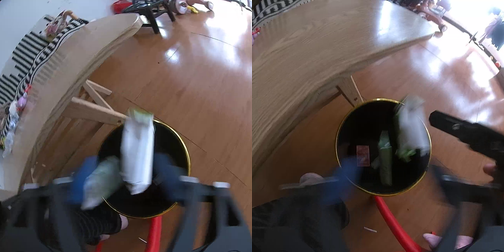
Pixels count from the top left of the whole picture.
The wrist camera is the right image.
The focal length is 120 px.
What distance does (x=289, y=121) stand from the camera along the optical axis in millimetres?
86

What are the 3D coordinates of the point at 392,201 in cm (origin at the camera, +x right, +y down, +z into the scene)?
(5.8, 35.0, 46.9)

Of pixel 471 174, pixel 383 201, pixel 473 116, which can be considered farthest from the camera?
pixel 473 116

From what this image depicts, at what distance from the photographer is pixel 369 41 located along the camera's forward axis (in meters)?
0.117

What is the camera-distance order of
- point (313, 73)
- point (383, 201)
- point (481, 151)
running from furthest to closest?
1. point (383, 201)
2. point (313, 73)
3. point (481, 151)

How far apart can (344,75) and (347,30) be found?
8.7 centimetres

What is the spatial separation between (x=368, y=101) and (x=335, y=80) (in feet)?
0.663

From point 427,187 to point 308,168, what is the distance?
1.927ft

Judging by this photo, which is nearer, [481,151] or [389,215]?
[481,151]

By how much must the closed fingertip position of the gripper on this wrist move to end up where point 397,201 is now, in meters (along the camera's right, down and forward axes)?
(0.072, 0.319, 0.342)

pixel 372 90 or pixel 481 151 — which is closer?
pixel 481 151

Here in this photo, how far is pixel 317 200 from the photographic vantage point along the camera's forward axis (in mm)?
64

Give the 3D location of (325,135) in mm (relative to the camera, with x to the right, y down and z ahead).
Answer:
(-253, 45, 530)

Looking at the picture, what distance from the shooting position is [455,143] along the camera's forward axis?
1.902 ft

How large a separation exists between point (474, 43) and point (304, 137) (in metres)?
3.403

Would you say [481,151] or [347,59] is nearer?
[481,151]

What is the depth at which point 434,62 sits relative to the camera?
32.46 inches

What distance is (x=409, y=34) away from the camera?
0.141m

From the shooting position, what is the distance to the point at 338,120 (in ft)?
1.845

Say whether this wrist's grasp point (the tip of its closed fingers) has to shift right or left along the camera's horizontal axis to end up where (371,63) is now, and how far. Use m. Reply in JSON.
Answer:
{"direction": "left", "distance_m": 0.020}

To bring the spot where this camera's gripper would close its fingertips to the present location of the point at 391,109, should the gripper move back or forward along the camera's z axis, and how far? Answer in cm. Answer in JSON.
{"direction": "forward", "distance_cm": 20.1}

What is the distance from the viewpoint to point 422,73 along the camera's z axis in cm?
74.1

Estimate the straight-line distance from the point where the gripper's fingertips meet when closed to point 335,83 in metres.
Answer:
0.095

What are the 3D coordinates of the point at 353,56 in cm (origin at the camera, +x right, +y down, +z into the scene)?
(-2.7, -7.1, 10.5)

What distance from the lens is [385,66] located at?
0.704m

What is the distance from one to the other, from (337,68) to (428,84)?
2.477ft

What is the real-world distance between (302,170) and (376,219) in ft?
1.385
